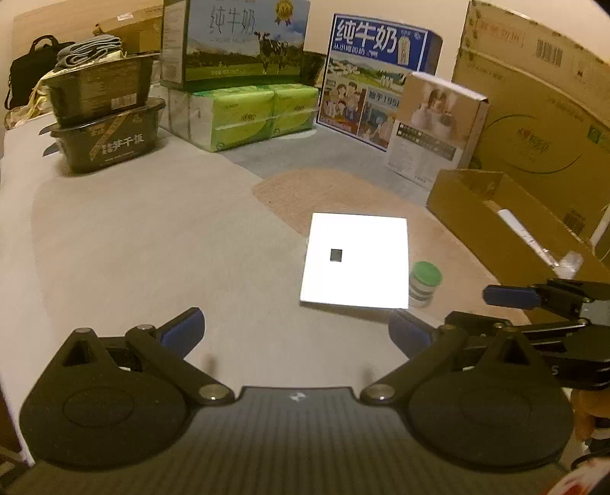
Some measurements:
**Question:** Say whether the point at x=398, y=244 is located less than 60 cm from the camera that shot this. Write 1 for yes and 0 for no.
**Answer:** 1

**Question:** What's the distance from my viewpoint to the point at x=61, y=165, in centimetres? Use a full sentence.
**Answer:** The point at x=61, y=165 lies at roughly 36.1 cm from the camera.

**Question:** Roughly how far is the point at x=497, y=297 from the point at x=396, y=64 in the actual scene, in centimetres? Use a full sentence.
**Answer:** Between the point at x=497, y=297 and the point at x=396, y=64, the distance is 46.7 cm.

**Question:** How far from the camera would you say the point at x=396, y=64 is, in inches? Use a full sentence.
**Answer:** From where the picture was taken, the point at x=396, y=64 is about 17.7 in away.

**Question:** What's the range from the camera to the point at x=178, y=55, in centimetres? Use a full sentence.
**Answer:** From the lens, the point at x=178, y=55 is about 35.9 cm away.

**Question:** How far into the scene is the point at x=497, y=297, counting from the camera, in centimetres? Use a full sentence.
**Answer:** The depth of the point at x=497, y=297 is 19.1 cm.

